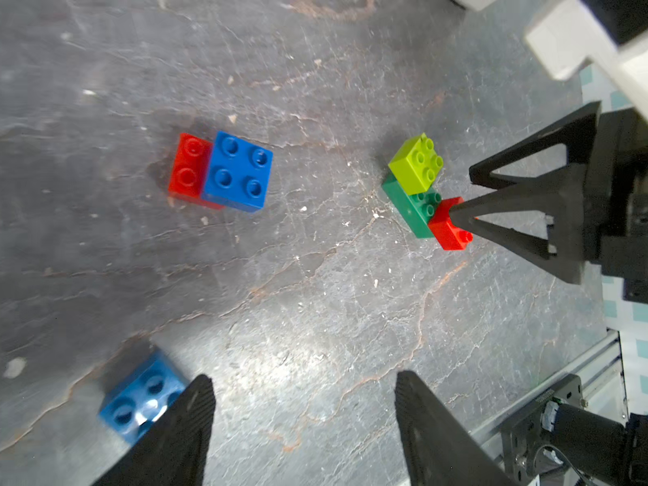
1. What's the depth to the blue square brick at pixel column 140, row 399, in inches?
About 4.9 inches from the camera.
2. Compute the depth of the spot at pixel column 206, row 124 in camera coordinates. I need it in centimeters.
16.7 centimeters or so.
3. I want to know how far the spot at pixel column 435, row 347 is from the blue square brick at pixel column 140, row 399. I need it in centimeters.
Best guess: 24.8 centimeters.
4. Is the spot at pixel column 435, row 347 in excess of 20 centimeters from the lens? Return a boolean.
True
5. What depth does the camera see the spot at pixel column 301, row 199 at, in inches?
Approximately 8.0 inches.
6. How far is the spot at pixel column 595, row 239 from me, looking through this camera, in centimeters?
Depth: 16.0 centimeters.
